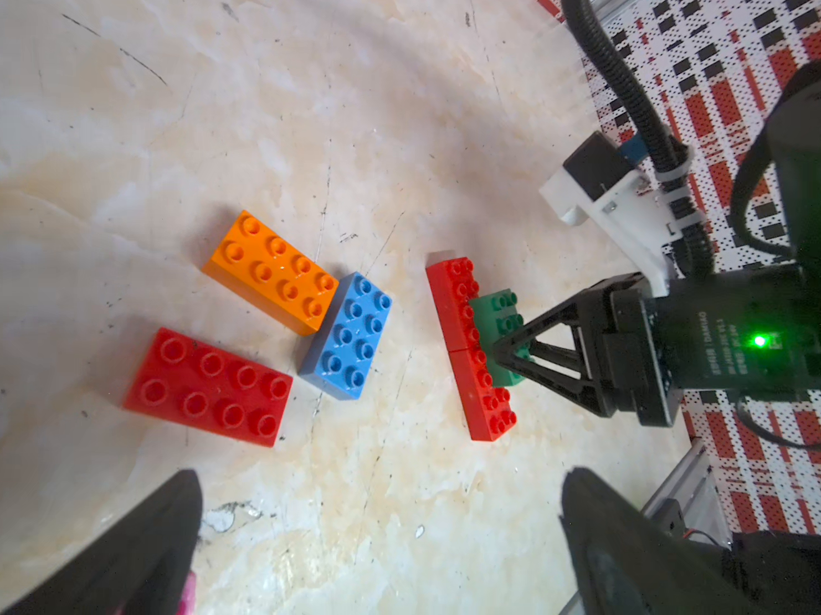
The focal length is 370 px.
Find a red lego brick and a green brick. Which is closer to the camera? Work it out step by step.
Red lego brick: pixel (199, 387), depth ≈ 15.8 cm
Green brick: pixel (498, 318), depth ≈ 27.4 cm
Compare the depths: 15.8 < 27.4
Closer to the camera: red lego brick
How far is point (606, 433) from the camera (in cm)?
40.6
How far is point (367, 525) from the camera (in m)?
0.209
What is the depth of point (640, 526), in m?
0.072
